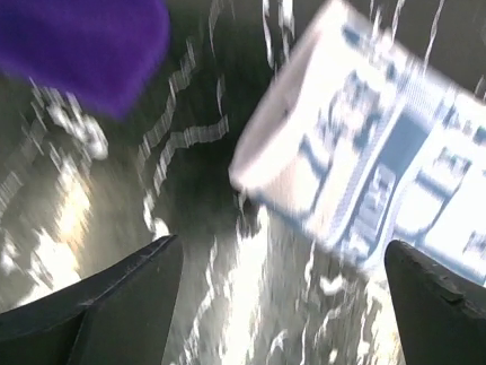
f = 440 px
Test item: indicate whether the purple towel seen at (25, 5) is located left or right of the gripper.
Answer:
left
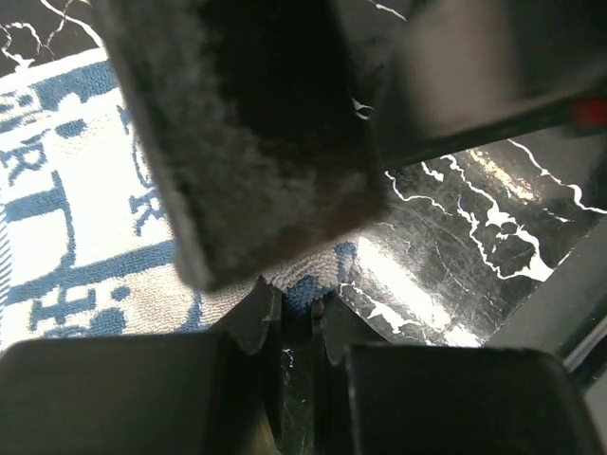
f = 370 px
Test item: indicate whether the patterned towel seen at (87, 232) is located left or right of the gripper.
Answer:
left
